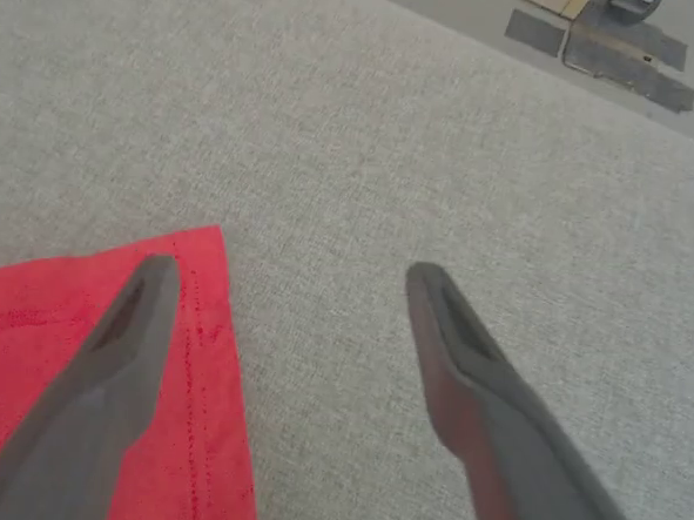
Camera distance of point column 234, row 102?
0.231 m
In the actual world, point column 258, row 371 is how far from point column 256, row 391?
0.007 m
What's farther from the viewpoint: point column 27, row 1 or point column 483, row 402?
point column 27, row 1
